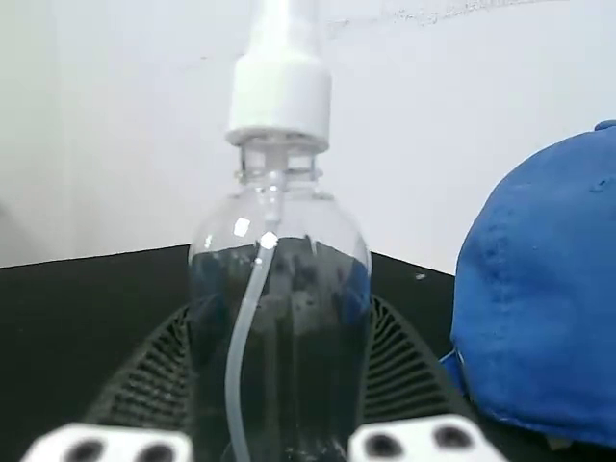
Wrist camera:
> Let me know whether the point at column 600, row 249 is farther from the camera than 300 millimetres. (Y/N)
N
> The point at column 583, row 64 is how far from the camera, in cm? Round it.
33 centimetres
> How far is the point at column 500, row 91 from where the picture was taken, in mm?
376 millimetres
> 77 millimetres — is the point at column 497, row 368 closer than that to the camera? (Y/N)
N
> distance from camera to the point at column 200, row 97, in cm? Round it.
65 centimetres
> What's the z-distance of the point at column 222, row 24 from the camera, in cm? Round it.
60 centimetres
